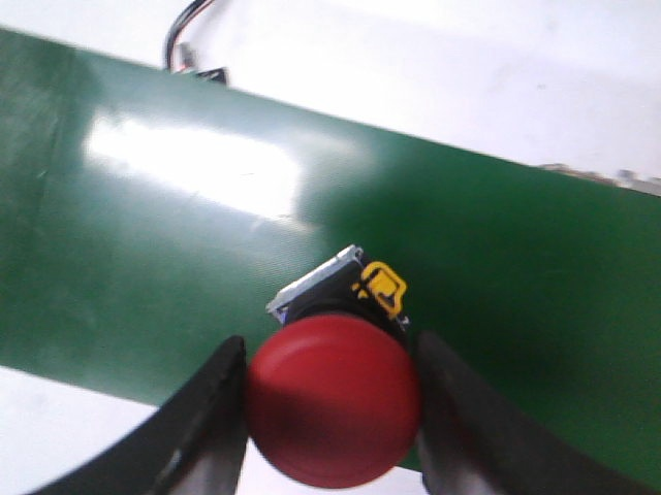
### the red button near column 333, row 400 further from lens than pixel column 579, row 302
No

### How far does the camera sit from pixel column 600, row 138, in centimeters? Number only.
29

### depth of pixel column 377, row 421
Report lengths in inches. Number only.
4

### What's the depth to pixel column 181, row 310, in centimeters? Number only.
23

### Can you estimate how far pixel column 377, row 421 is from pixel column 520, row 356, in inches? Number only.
6

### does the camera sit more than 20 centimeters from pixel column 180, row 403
No

